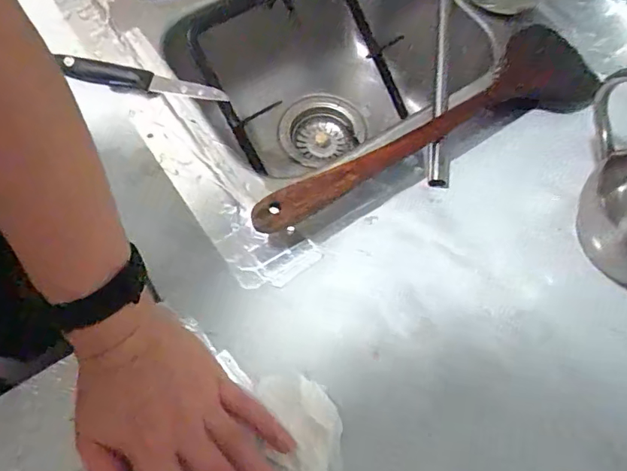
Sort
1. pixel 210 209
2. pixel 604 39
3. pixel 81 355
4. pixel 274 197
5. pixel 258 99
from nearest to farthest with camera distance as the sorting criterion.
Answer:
1. pixel 81 355
2. pixel 274 197
3. pixel 210 209
4. pixel 604 39
5. pixel 258 99

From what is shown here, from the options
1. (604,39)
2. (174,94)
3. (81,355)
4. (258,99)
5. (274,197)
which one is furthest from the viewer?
(258,99)

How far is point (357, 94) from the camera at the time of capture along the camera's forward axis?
2.207 feet

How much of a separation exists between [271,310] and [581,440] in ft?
0.821

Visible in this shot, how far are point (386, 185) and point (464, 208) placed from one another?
0.233 feet

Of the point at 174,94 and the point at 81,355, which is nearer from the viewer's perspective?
the point at 81,355

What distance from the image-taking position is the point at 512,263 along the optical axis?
428 mm

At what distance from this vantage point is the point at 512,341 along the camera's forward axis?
401 mm

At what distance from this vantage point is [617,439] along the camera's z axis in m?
0.376

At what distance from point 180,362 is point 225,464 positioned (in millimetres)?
75

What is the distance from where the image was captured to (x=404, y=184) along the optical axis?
0.455m

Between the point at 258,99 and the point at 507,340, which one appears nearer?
the point at 507,340

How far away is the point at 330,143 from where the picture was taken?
0.670 meters

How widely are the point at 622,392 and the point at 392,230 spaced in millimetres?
215

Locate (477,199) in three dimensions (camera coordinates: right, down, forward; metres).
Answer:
(0.146, -0.032, 0.453)

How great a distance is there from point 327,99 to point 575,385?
0.440 m

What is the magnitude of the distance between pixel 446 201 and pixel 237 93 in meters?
0.297

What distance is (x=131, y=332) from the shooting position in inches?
13.63

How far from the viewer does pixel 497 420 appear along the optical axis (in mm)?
378

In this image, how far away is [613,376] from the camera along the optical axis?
394 millimetres

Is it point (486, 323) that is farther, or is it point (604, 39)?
point (604, 39)

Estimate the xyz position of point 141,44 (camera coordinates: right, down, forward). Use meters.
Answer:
(-0.173, -0.192, 0.512)

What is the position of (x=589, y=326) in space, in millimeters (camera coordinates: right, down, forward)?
(220, 73, 405)
